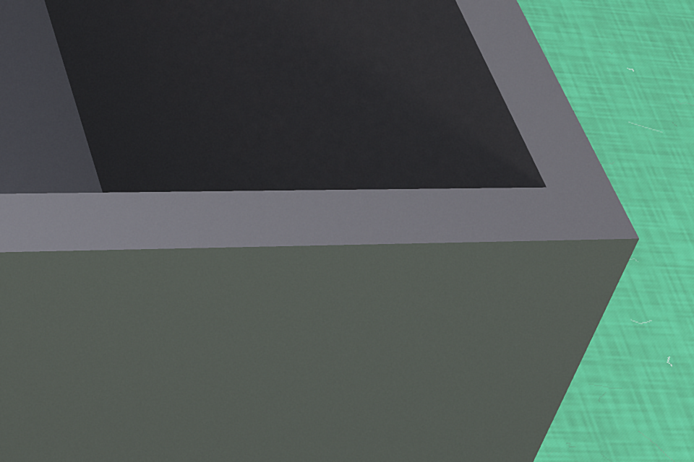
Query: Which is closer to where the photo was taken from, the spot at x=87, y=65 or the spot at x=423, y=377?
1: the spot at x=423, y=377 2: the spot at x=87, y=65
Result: 1
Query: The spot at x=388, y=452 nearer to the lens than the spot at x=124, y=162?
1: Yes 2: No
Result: 1
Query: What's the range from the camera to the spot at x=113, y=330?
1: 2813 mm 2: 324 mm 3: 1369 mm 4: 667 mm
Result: 2
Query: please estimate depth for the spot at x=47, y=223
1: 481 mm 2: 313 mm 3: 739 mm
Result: 2
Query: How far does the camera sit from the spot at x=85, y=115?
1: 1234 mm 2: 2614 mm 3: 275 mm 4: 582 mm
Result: 4
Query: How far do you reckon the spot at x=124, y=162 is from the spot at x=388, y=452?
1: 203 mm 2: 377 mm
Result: 1
